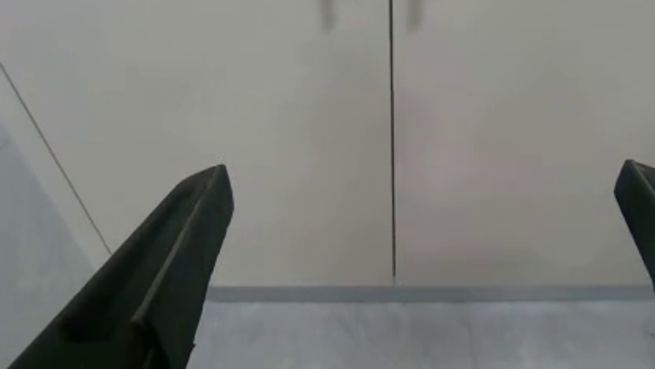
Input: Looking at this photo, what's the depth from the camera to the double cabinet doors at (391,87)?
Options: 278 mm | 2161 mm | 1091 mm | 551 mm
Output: 551 mm
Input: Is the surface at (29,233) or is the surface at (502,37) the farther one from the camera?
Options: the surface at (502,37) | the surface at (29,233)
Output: the surface at (29,233)
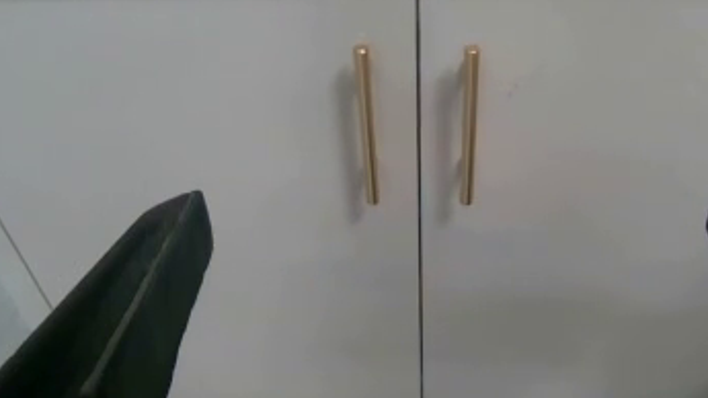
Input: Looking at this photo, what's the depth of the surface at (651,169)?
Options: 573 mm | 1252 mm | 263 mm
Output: 573 mm
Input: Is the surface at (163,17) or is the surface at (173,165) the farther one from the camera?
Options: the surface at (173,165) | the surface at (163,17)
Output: the surface at (173,165)
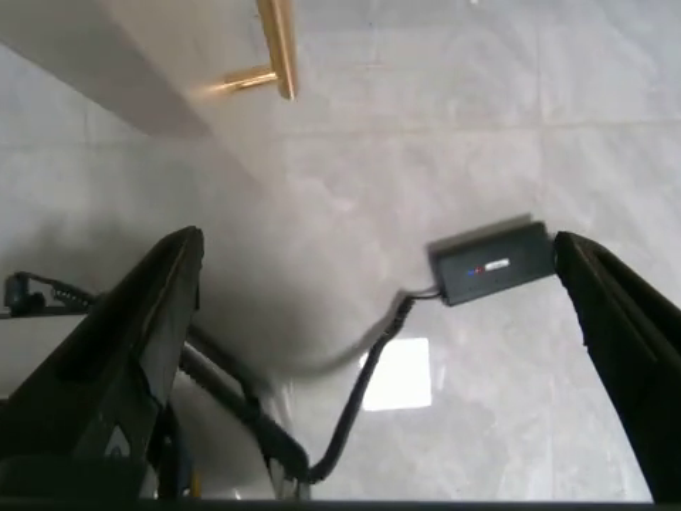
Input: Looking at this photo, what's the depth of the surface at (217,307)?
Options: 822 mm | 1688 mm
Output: 822 mm
